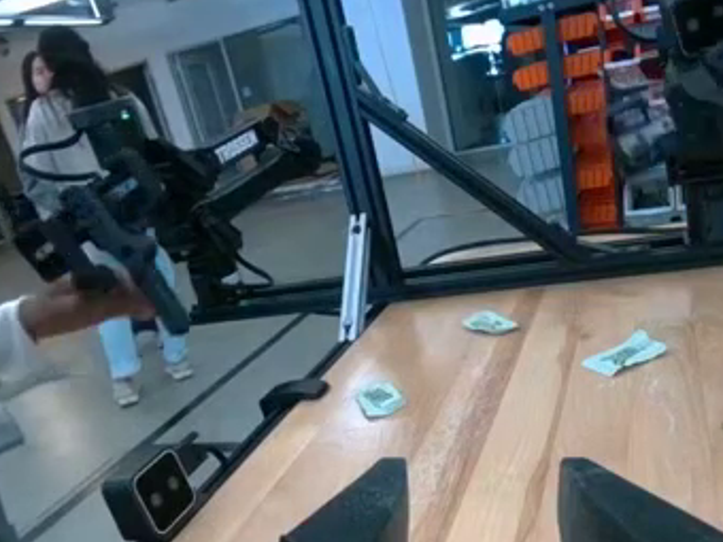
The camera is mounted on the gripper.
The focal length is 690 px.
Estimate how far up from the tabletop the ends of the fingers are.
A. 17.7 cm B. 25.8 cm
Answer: A
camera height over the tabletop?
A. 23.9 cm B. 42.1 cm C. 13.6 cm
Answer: A
